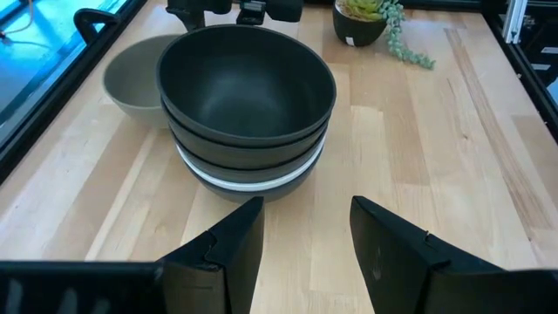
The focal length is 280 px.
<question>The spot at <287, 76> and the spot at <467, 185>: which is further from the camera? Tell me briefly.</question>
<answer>Farther: the spot at <467, 185></answer>
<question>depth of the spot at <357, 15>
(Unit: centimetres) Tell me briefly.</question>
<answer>Maybe 46.2 cm.</answer>
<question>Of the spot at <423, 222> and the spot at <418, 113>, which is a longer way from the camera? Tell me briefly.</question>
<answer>The spot at <418, 113>, I'd say.</answer>
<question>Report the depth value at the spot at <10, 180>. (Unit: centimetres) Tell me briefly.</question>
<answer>Approximately 34.3 cm.</answer>
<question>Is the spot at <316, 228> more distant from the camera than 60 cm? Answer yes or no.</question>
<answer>no</answer>
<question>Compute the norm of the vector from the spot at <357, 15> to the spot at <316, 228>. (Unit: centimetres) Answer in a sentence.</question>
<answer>They're about 35.7 cm apart.</answer>
